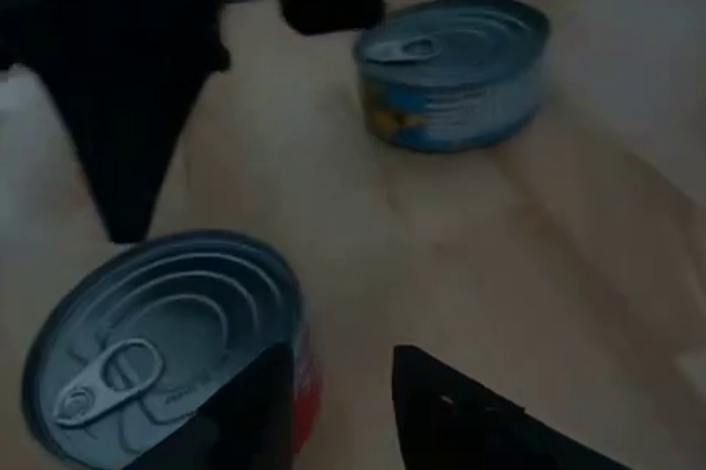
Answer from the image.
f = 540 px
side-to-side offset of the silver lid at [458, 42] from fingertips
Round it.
2in to the right, roughly.

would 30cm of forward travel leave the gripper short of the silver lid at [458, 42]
no

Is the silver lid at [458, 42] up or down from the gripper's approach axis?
Shift up.

